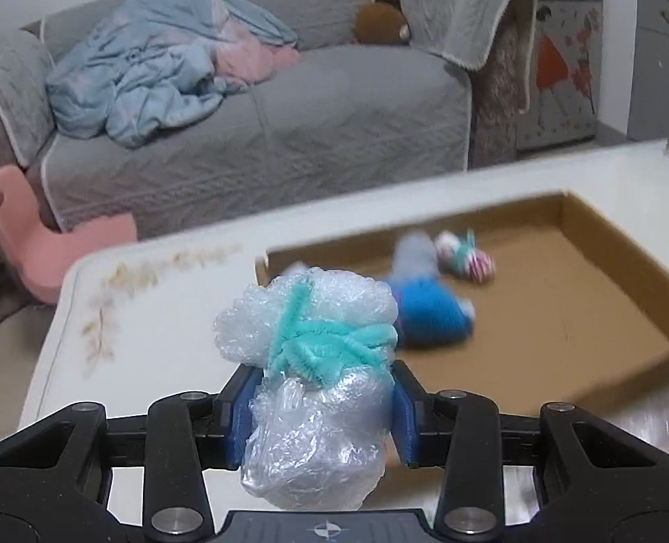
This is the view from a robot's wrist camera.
[request] Does the camera see pixel (412, 452) at a greater distance than pixel (62, 50)?
[reply] no
[request] depth from camera for pixel (668, 211)
[reply] approximately 0.510 meters
[request] How far from the camera would you say pixel (117, 385) is?
[reply] approximately 0.388 meters
[request] What distance separates pixel (412, 452) from pixel (668, 211)?
[reply] approximately 0.573 meters
[request] Distance of pixel (444, 250) relative to pixel (62, 50)?
[reply] approximately 1.507 meters
[request] Please compute the straight-line distance between pixel (117, 385) and pixel (363, 105).
[reply] approximately 1.005 meters
[request] What's the camera depth reading for pixel (363, 105)?
[reply] approximately 1.211 meters
[request] Looking at this photo, what's the depth of pixel (355, 308)?
[reply] approximately 0.145 meters
